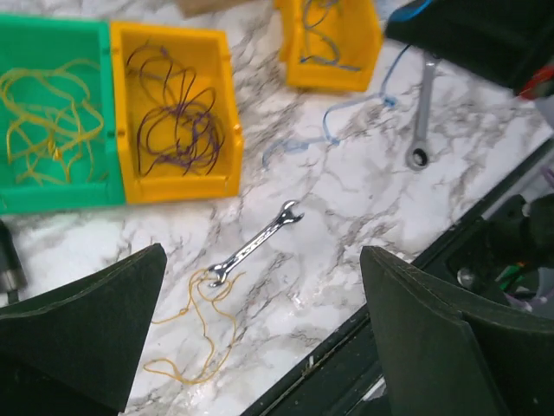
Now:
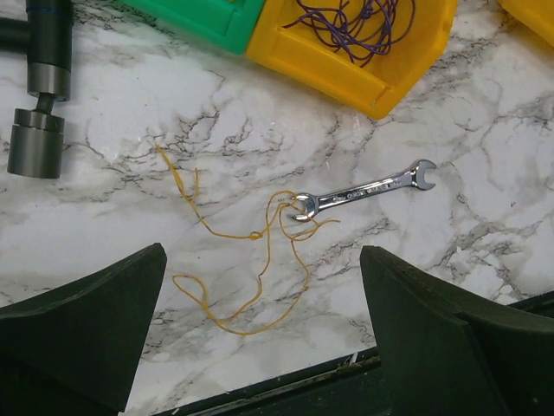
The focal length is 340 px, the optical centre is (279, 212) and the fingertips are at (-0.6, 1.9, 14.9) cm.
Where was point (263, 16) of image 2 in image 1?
[124, 180]
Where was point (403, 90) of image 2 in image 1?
[236, 174]
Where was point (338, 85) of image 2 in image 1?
[195, 191]
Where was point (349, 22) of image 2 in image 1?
[189, 147]
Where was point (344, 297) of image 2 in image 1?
[276, 321]
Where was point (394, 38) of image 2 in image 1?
[220, 143]
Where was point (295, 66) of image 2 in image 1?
[161, 195]
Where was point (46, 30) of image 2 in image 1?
out of view
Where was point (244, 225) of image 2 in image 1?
[180, 307]
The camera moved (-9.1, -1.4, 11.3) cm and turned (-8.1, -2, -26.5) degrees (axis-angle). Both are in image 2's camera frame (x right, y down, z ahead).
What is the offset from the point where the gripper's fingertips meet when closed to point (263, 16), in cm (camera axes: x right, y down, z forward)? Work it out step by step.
In image 1: (124, 180)
Lens distortion: small
With the camera's turn undone = (124, 180) rotated by (8.1, 2, 26.5) degrees = (174, 68)
Disparity in x = 174 - 263 = -89 px
Pixels from centre = 174 - 279 = -105 px
Depth = (focal length * move right - pixels from centre * move ahead) / disparity = (340 * (-9.1) - (-105) * 11.3) / (-89) = (-3094 - (-1186.5)) / (-89) = -1907.5 / (-89) = 21.4 cm
Right of the camera = (x - centre x) * depth / focal length = (263 - 279) * 21.4 / 340 = -1.0 cm
Down from the camera = (y - centre y) * depth / focal length = (16 - 212) * 21.4 / 340 = -12.3 cm
Offset = (right, down, depth) - fingertips = (-1.0, -12.3, 21.4) - (-0.6, 1.9, 14.9) = (-0.4, -14.2, 6.5) cm
Between the fingers? no
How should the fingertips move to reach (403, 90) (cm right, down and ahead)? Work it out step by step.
In image 1: (236, 174)
Lens distortion: small
With the camera's turn undone = (236, 174) rotated by (8.1, 2, 26.5) degrees = (280, 113)
Disparity in x = 280 - 403 = -123 px
Pixels from centre = 280 - 279 = 1 px
Depth = (focal length * move right - pixels from centre * move ahead) / disparity = (340 * (-9.1) - 1 * 11.3) / (-123) = (-3094 - 11.3) / (-123) = -3105.3 / (-123) = 25.2 cm
Right of the camera = (x - centre x) * depth / focal length = (403 - 279) * 25.2 / 340 = 9.2 cm
Down from the camera = (y - centre y) * depth / focal length = (90 - 212) * 25.2 / 340 = -9.0 cm
Offset = (right, down, depth) - fingertips = (9.2, -9.0, 25.2) - (-0.6, 1.9, 14.9) = (9.8, -10.9, 10.3) cm
Between the fingers? no
